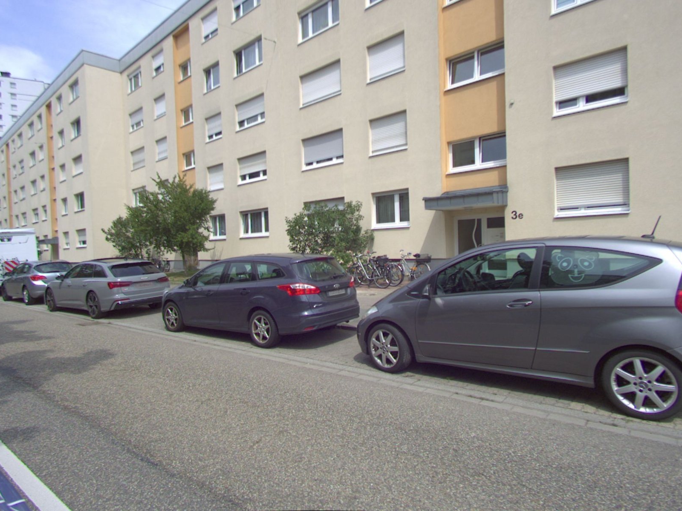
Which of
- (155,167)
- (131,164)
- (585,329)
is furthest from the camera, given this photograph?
(131,164)

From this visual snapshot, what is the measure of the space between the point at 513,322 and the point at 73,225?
3696 centimetres

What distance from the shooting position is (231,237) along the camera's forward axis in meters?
22.8

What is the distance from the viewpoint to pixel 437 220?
14689 millimetres

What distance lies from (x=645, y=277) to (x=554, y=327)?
2.77 feet

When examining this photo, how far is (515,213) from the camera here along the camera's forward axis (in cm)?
1300

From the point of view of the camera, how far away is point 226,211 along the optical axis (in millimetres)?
23017

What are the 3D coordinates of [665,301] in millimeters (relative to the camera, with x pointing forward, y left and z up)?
(3716, -2714, -373)

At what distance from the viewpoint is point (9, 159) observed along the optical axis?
4940 centimetres

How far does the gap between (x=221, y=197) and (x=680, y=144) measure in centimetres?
1945

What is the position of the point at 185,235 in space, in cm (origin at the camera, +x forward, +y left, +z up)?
(1934, 720, 89)

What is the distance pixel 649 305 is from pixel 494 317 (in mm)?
1276

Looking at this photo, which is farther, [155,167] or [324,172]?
[155,167]

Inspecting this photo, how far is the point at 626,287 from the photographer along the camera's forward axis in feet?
12.7

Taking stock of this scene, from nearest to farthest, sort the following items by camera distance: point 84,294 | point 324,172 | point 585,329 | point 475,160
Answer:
point 585,329 → point 84,294 → point 475,160 → point 324,172

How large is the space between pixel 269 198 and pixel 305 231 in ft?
17.6

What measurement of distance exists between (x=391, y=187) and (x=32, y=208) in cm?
4179

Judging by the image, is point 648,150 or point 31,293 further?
point 31,293

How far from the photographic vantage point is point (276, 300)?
21.6 feet

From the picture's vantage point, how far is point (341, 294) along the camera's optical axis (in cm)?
696

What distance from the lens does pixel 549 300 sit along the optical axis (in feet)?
13.8

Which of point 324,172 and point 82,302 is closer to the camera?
point 82,302

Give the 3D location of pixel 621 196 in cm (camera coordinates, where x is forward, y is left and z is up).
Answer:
(1137, -721, 148)
